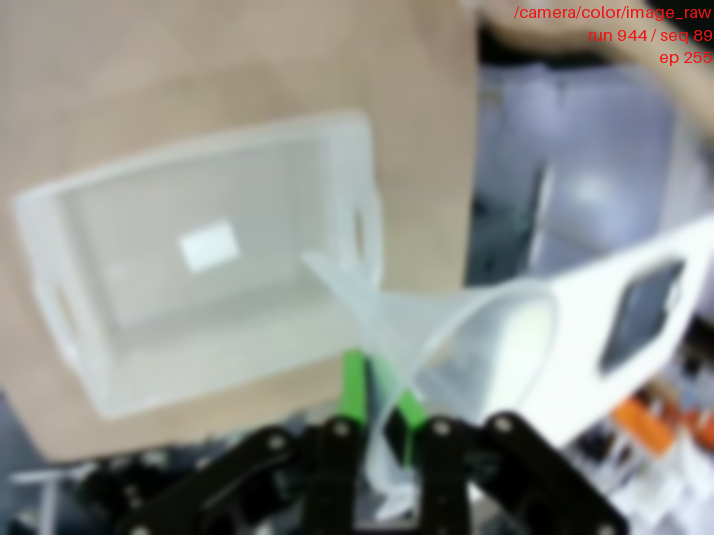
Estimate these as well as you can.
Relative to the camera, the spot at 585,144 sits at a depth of 187.7 cm.
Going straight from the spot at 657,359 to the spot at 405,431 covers 146.4 cm.
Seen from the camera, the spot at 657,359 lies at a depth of 112.5 cm.
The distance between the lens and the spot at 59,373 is 34.1 cm.
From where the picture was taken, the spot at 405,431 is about 11.3 cm away.
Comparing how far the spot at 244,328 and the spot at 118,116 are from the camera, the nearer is the spot at 118,116.
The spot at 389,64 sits 37.7 cm from the camera.
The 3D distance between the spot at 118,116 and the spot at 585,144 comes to 220.1 cm.
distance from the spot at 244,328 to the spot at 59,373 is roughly 21.8 cm
